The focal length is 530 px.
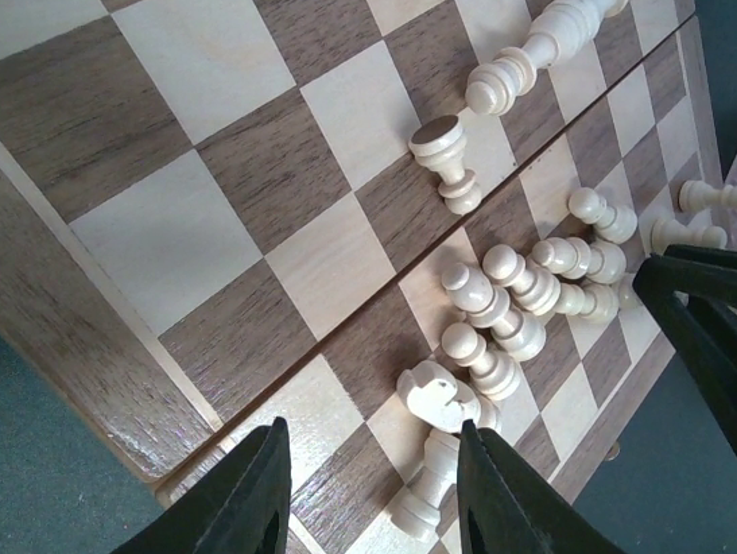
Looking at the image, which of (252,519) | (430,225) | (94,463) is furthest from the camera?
(430,225)

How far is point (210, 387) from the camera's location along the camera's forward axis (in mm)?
125

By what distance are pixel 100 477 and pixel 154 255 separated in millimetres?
65

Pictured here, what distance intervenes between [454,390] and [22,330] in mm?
107

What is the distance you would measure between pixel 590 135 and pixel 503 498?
0.17 meters

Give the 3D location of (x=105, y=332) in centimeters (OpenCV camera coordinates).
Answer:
(-5.5, 1.2, 11.1)

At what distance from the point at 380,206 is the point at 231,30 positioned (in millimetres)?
58

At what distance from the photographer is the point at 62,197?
0.10 metres

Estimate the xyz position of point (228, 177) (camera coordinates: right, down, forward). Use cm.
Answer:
(-3.2, -2.3, 12.2)

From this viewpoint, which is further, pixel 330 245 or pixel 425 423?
pixel 425 423

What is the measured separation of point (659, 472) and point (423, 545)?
229 millimetres

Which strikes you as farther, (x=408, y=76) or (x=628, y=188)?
(x=628, y=188)

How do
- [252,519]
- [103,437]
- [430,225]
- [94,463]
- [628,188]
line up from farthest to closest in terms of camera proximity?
[628,188] → [430,225] → [94,463] → [103,437] → [252,519]

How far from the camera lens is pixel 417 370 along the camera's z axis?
5.98 inches

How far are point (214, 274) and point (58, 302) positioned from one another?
32 millimetres

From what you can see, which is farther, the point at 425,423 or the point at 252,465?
the point at 425,423

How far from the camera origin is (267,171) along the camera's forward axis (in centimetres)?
12.7

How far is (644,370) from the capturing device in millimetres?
251

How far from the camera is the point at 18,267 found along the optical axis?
0.10 metres

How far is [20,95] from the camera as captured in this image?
97 millimetres

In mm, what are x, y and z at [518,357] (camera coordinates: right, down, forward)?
(48, 26, 171)

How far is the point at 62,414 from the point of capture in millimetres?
130

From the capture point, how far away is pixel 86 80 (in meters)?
0.10
